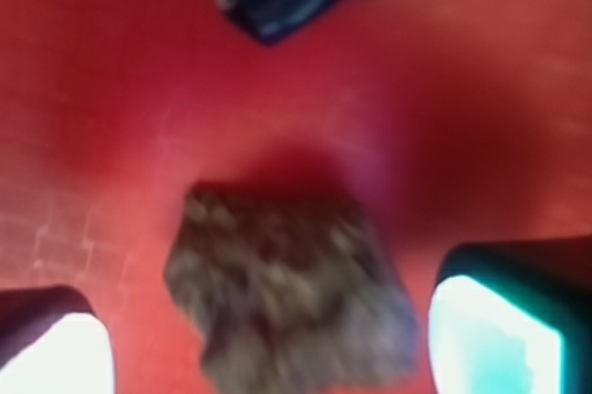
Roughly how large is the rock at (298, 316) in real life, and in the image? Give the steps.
True size ≈ 2.9 cm
Edge pixels: (247, 197), (329, 387)
Size in pixels = √((329 - 247)² + (387 - 197)²) = 207 px
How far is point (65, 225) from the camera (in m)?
0.07
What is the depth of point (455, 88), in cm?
6.5
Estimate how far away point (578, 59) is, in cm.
6.3
